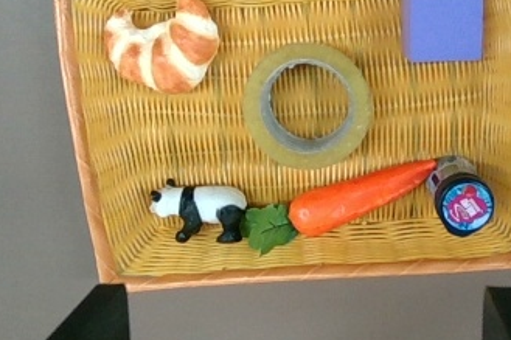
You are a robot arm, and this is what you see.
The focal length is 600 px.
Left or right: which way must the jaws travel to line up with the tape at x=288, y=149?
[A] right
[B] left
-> B
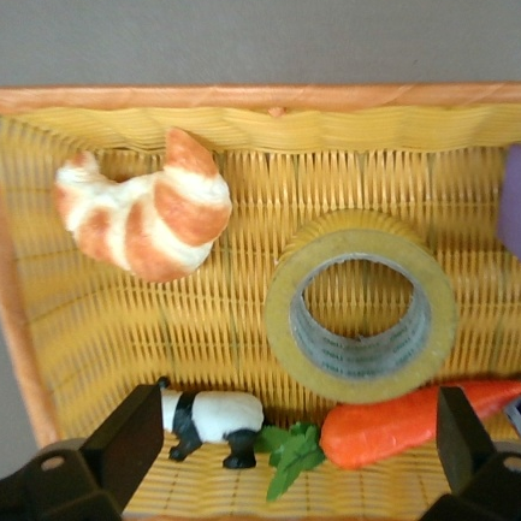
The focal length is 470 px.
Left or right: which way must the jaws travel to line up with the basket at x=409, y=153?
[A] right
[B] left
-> A
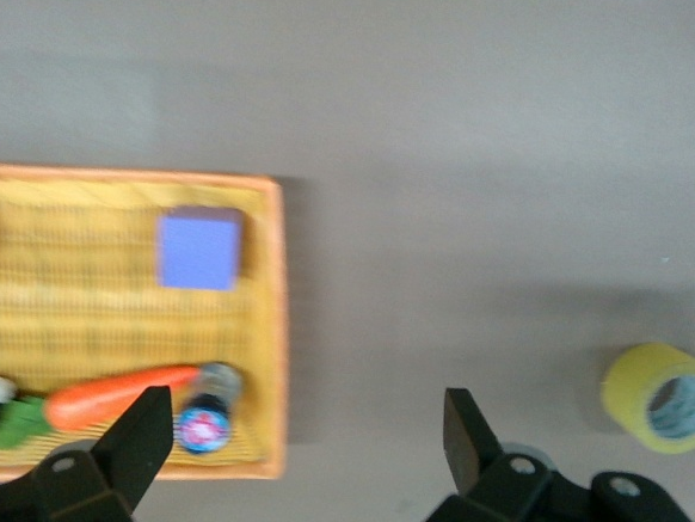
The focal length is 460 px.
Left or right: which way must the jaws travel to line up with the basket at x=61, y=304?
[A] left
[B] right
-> A
